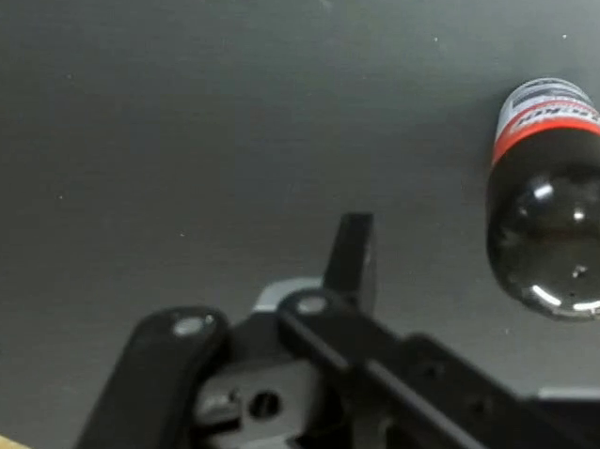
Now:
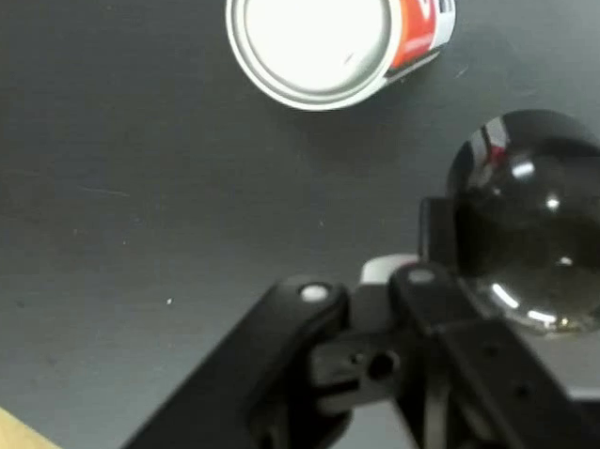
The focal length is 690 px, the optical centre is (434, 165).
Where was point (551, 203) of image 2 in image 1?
moved
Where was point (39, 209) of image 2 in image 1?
hidden
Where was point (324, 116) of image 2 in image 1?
hidden
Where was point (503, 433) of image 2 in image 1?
on the gripper
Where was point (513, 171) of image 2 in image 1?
moved
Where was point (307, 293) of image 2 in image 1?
on the gripper
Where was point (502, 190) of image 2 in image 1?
moved
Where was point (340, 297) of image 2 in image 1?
on the gripper
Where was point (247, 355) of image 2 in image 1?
on the gripper
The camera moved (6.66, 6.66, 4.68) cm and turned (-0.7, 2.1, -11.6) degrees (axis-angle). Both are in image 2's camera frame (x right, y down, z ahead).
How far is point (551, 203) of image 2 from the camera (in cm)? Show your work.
Match in image 1: it moved, so can't triangulate
Depth by eye: about 16.6 cm
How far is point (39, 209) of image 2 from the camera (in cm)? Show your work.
Match in image 1: hidden, so can't triangulate
Depth by eye: about 38.2 cm
